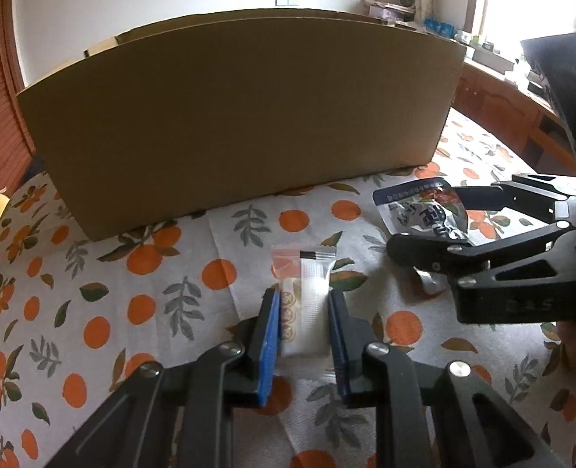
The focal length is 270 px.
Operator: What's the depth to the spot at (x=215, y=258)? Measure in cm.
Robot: Approximately 15.9 cm.
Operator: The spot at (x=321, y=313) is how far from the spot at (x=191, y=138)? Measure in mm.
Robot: Just about 114 mm.
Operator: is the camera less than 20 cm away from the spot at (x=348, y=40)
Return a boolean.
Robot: True
